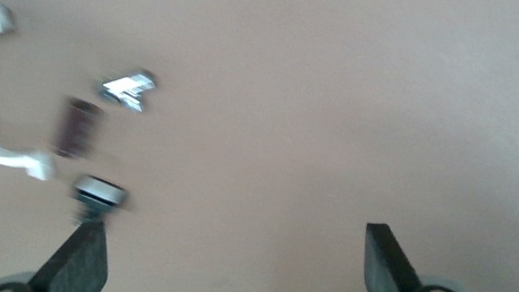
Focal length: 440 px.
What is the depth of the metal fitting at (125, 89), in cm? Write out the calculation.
True size ~ 3.8 cm
Edges: (120, 104), (133, 73)
Size in pixels = sqrt((133 - 120)**2 + (104 - 73)**2) = 34 px
Distance from the camera = focal length * true size / size in pixels = 440 * 3.8 / 34 = 49.2 cm
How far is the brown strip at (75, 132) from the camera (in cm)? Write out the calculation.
True size ~ 6.5 cm
Edges: (66, 157), (87, 102)
Size in pixels = sqrt((87 - 66)**2 + (157 - 102)**2) = 59 px
Distance from the camera = focal length * true size / size in pixels = 440 * 6.5 / 59 = 48.5 cm
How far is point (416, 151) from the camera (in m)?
0.503
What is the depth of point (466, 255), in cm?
52.4
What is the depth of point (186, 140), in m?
0.505
